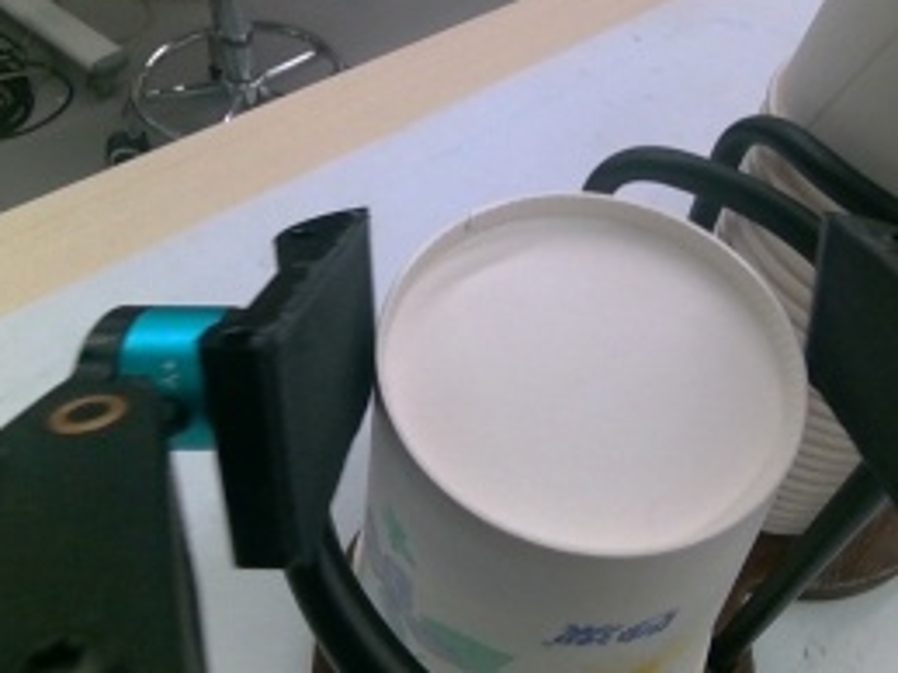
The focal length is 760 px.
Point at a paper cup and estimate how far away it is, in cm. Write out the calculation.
Position in the image: (591, 411)
Endpoints: (376, 419), (790, 457)
Size in pixels = √((790 - 376)² + (457 - 419)²) = 416 px
Actual size ≈ 4.5 cm
Distance = focal length × actual size / size in pixels = 760 × 4.5 / 416 = 8.2 cm
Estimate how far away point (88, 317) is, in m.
0.250
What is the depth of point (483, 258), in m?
0.095
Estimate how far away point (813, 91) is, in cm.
13.8
